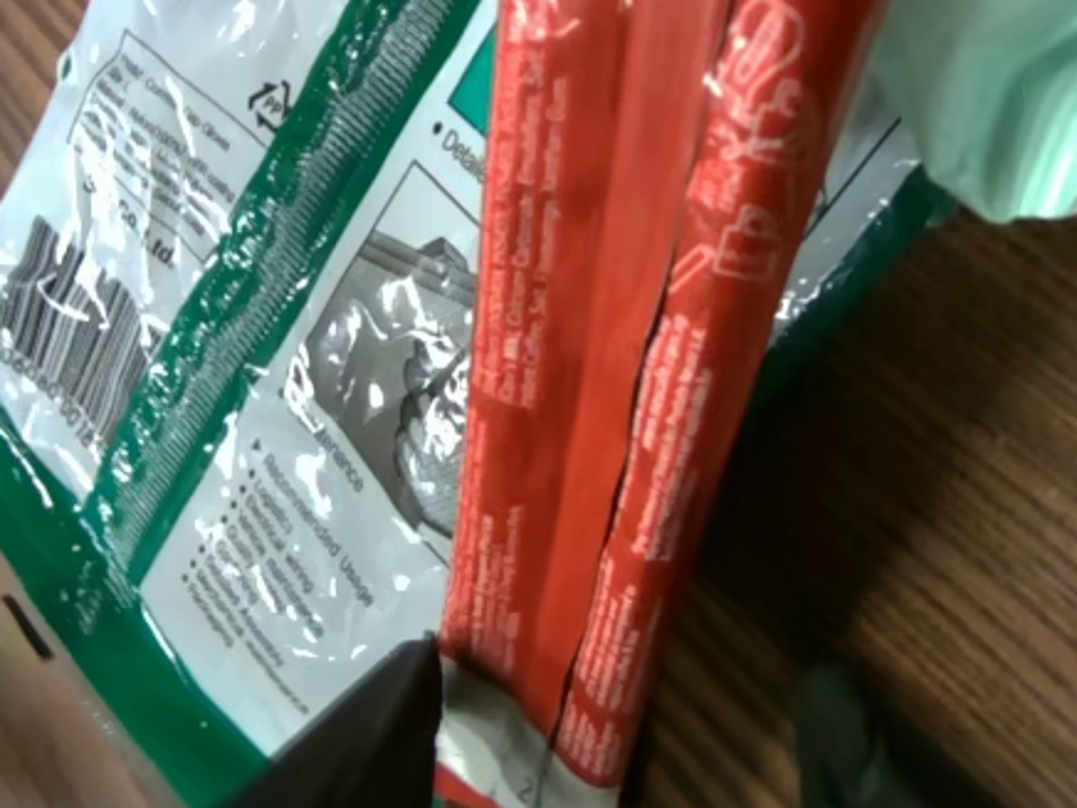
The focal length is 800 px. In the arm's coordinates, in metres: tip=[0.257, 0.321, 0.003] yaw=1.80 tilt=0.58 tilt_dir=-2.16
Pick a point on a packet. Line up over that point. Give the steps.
Packet: pixel (188, 423)
Spot straight below the gripper: (615, 680)
Error right in the image: about -0.080 m
Error up in the image: about 0.028 m
Image right, in the arm's axes = (cos(yaw), sin(yaw)) = (cos(1.80), sin(1.80)) = (-0.227, 0.974)
Image up, in the arm's axes = (-sin(yaw), cos(yaw)) = (-0.974, -0.227)
Move = error right * image right + error up * image up = -0.080 * (-0.227, 0.974) + 0.028 * (-0.974, -0.227) = (-0.009, -0.084) m
New position = tip + move = (0.257, 0.321) + (-0.009, -0.084) = (0.248, 0.237) m
Distance to move = sqrt((-0.009)^2 + (-0.084)^2) = 0.084 m
Lined up before moving (within 0.02 m)? 0.084 >= 0.02, so no
